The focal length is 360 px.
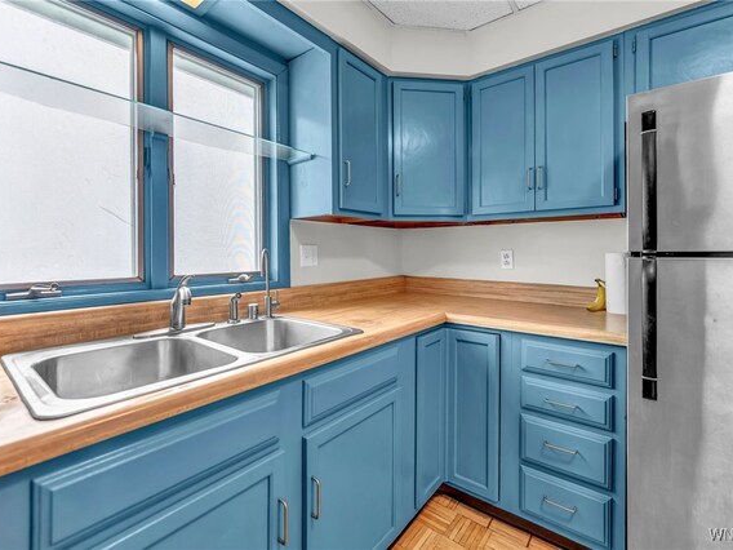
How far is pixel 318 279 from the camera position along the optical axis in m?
2.02

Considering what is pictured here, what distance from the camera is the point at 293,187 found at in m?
1.86

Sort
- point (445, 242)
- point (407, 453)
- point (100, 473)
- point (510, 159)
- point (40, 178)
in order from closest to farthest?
point (100, 473), point (40, 178), point (407, 453), point (510, 159), point (445, 242)

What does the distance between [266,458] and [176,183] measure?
45.5 inches

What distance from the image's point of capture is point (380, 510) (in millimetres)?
1355

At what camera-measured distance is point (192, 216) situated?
158 centimetres

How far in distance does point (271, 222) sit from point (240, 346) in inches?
26.7

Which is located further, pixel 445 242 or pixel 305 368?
pixel 445 242

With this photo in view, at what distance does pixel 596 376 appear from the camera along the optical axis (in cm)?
135

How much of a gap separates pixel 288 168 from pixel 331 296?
0.72m

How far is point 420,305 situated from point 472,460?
787 millimetres

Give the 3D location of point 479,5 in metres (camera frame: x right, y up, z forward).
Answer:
(0.57, 1.35, 1.78)

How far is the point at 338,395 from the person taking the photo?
3.83 ft

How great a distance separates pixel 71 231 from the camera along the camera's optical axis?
128cm

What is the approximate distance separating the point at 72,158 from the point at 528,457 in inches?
82.9

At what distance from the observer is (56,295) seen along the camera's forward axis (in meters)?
1.18

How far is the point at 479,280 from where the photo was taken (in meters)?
2.29

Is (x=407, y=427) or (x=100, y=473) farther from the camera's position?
(x=407, y=427)

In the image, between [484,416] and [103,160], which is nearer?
[103,160]

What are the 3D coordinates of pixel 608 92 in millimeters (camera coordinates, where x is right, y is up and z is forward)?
(1098, 828, 1603)

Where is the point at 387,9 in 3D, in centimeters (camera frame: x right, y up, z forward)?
(11, 136, 183)

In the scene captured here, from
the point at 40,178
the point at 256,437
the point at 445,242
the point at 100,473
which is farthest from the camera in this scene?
the point at 445,242

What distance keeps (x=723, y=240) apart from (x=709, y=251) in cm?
4
